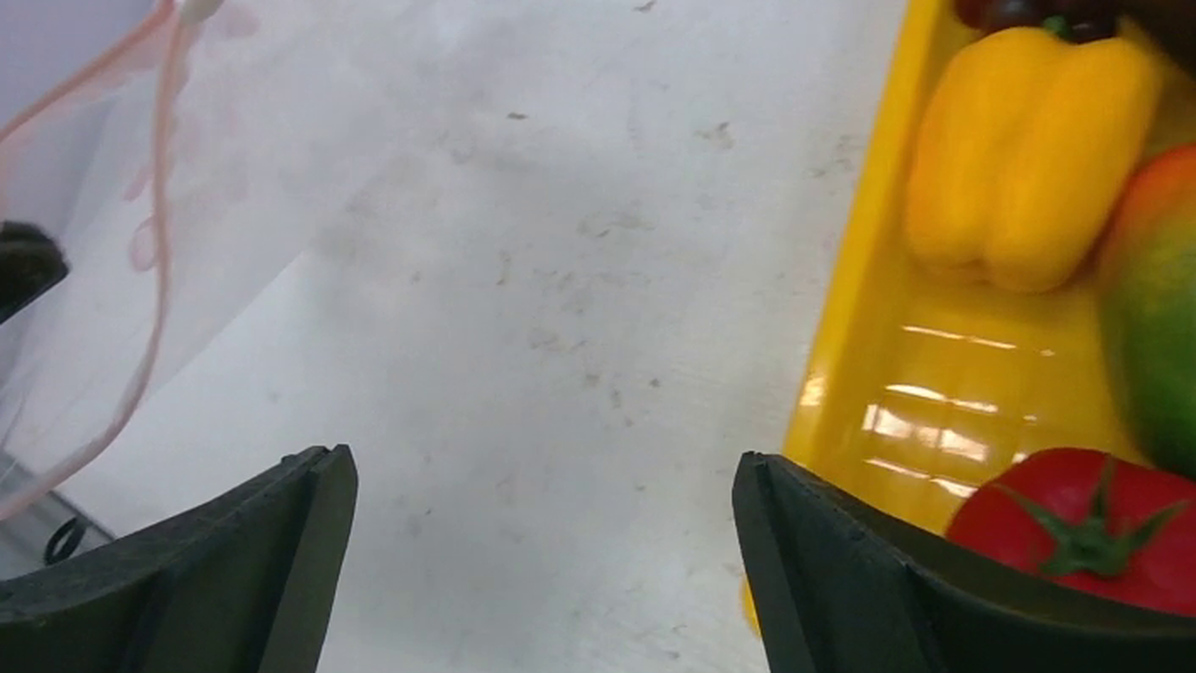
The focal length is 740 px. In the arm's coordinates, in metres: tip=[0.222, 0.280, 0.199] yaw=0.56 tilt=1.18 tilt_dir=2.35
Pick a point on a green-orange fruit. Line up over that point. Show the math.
Green-orange fruit: at (1188, 275)
Spot straight below the gripper: (761, 511)
Gap right in the picture ≈ 0.143 m
Gap up in the picture ≈ 0.061 m
Picture right, in the arm's axes = (cos(yaw), sin(yaw)) = (cos(0.56), sin(0.56)) = (0.847, 0.531)
Picture up, in the arm's axes = (-sin(yaw), cos(yaw)) = (-0.531, 0.847)
Move = gap right × picture right + gap up × picture up = 0.143 × (0.847, 0.531) + 0.061 × (-0.531, 0.847) = (0.089, 0.128) m
Goal = tip + move = (0.222, 0.280) + (0.089, 0.128) = (0.311, 0.408) m
Length of the move = √(0.089² + 0.128²) = 0.156 m
Lined up to begin with (within 0.02 m)? 0.156 ≥ 0.02, so no
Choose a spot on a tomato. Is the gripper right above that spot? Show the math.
Tomato: at (1103, 524)
Spot straight below the gripper: (761, 511)
Gap right in the picture ≈ 0.111 m
Gap up in the picture ≈ -0.011 m
Picture right, in the arm's axes = (cos(yaw), sin(yaw)) = (cos(0.56), sin(0.56)) = (0.847, 0.531)
Picture up, in the arm's axes = (-sin(yaw), cos(yaw)) = (-0.531, 0.847)
Move = gap right × picture right + gap up × picture up = 0.111 × (0.847, 0.531) + (-0.011) × (-0.531, 0.847) = (0.100, 0.050) m
Goal = tip + move = (0.222, 0.280) + (0.100, 0.050) = (0.322, 0.330) m
Length of the move = √(0.100² + 0.050²) = 0.112 m
Lined up (within 0.02 m)? 0.112 ≥ 0.02, so no
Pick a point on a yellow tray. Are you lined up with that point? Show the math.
Yellow tray: at (954, 382)
Spot straight below the gripper: (761, 511)
Gap right in the picture ≈ 0.080 m
Gap up in the picture ≈ 0.048 m
Picture right, in the arm's axes = (cos(yaw), sin(yaw)) = (cos(0.56), sin(0.56)) = (0.847, 0.531)
Picture up, in the arm's axes = (-sin(yaw), cos(yaw)) = (-0.531, 0.847)
Move = gap right × picture right + gap up × picture up = 0.080 × (0.847, 0.531) + 0.048 × (-0.531, 0.847) = (0.042, 0.083) m
Goal = tip + move = (0.222, 0.280) + (0.042, 0.083) = (0.264, 0.363) m
Length of the move = √(0.042² + 0.083²) = 0.093 m
Lined up (within 0.02 m)? 0.093 ≥ 0.02, so no
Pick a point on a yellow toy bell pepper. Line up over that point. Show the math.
Yellow toy bell pepper: at (1039, 114)
Spot straight below the gripper: (761, 511)
Gap right in the picture ≈ 0.113 m
Gap up in the picture ≈ 0.118 m
Picture right, in the arm's axes = (cos(yaw), sin(yaw)) = (cos(0.56), sin(0.56)) = (0.847, 0.531)
Picture up, in the arm's axes = (-sin(yaw), cos(yaw)) = (-0.531, 0.847)
Move = gap right × picture right + gap up × picture up = 0.113 × (0.847, 0.531) + 0.118 × (-0.531, 0.847) = (0.033, 0.160) m
Goal = tip + move = (0.222, 0.280) + (0.033, 0.160) = (0.255, 0.440) m
Length of the move = √(0.033² + 0.160²) = 0.163 m
Lined up to begin with (within 0.02 m)? 0.163 ≥ 0.02, so no
